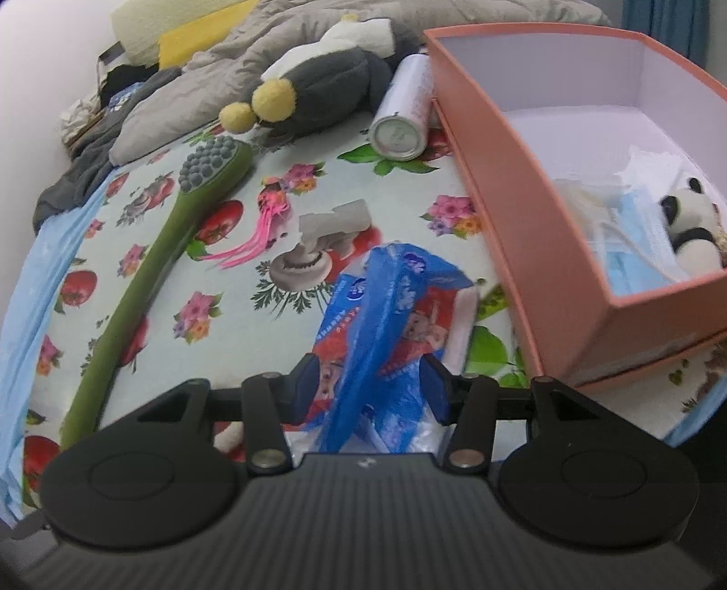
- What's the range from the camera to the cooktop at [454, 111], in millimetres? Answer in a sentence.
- I don't see any cooktop in this image.
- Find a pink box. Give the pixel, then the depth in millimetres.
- [536, 236], 141 mm
